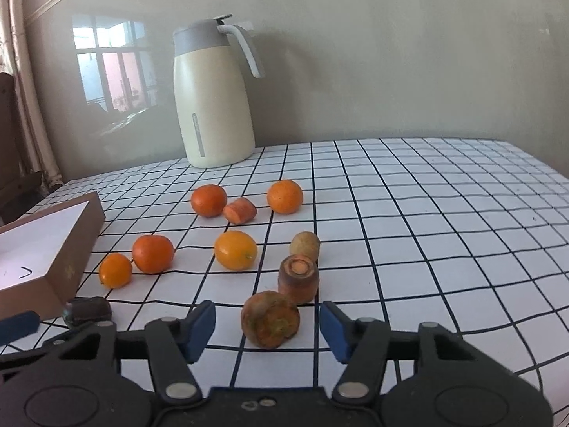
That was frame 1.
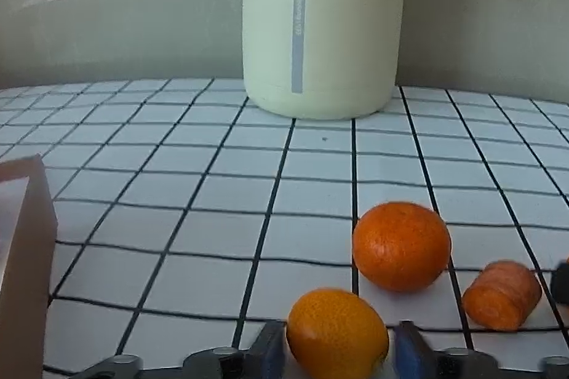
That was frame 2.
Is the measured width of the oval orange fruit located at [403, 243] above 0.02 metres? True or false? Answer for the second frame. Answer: true
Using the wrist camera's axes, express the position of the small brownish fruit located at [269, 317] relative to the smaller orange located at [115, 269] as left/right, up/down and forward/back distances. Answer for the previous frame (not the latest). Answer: 0.139 metres right, then 0.017 metres down, then 0.071 metres back
